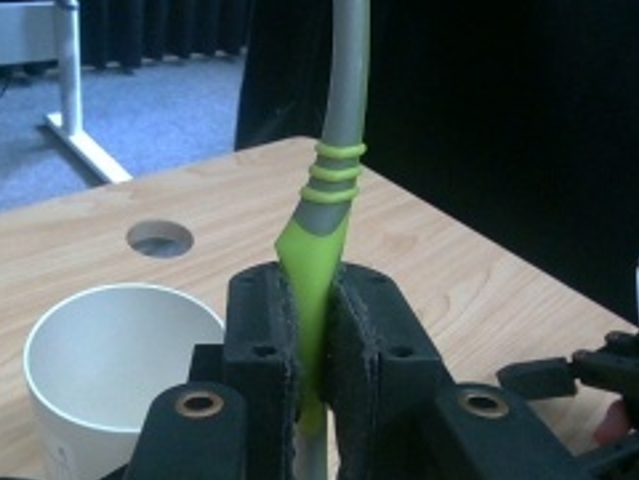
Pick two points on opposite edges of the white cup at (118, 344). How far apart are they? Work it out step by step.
Physical size ≈ 7.6 cm
Endpoints: (43, 443), (161, 289)
Apparent size = sqrt((161 - 43)^2 + (443 - 289)^2) = 194 px
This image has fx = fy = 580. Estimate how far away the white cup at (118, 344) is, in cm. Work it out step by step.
Distance = focal length * physical size / apparent size = 580 * 7.6 / 194 = 22.7 cm
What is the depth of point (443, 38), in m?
1.194
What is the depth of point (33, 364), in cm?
20.8
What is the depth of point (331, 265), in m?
0.101
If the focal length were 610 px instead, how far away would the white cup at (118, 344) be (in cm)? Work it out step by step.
Distance = focal length * physical size / apparent size = 610 * 7.6 / 194 = 23.9 cm
